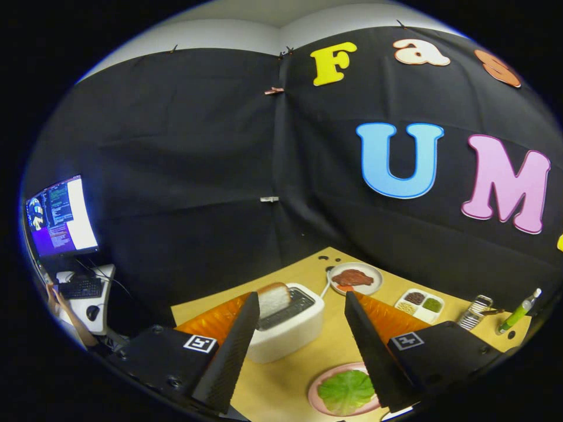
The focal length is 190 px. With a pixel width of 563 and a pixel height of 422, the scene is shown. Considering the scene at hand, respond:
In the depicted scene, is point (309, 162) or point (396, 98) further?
point (309, 162)

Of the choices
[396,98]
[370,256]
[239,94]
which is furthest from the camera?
[239,94]

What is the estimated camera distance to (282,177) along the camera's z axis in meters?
1.081

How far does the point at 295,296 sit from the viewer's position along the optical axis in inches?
14.58

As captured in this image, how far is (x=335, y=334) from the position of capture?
39.5 cm

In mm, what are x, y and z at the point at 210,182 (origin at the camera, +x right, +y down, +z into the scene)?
(-346, -159, 885)

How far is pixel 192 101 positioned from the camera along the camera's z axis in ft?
2.364

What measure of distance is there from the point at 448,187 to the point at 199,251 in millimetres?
1097

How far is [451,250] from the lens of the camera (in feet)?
1.465

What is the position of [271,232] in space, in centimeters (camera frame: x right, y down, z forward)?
(-6.4, 15.3, 116.3)

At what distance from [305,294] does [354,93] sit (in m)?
0.839

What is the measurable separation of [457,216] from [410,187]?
0.202 metres

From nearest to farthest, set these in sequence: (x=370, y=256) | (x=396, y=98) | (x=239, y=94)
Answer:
1. (x=396, y=98)
2. (x=370, y=256)
3. (x=239, y=94)

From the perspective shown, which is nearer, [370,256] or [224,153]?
[370,256]

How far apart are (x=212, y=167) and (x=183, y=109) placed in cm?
38.6

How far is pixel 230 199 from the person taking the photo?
96.3 centimetres

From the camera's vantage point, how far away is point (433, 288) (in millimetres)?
506

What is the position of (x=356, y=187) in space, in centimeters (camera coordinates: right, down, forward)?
(30.5, -11.4, 73.8)

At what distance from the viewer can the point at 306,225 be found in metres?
1.050

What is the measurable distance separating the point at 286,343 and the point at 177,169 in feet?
2.806

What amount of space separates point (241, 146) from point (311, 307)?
0.902 m

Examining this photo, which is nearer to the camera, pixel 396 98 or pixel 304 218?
pixel 396 98

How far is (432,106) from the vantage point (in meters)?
0.383
